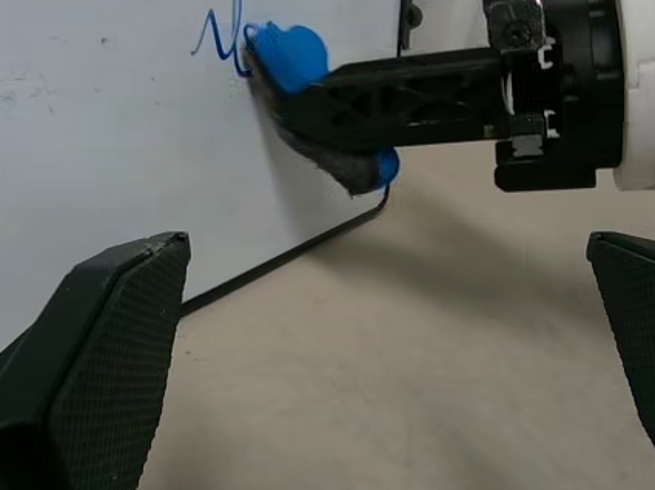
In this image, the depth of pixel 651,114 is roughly 16 cm.
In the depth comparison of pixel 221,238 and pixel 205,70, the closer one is pixel 205,70.
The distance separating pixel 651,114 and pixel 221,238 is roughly 14 cm.
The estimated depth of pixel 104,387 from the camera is 7 cm.
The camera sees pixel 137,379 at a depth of 8 cm.
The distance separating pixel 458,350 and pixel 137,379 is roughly 16 cm.
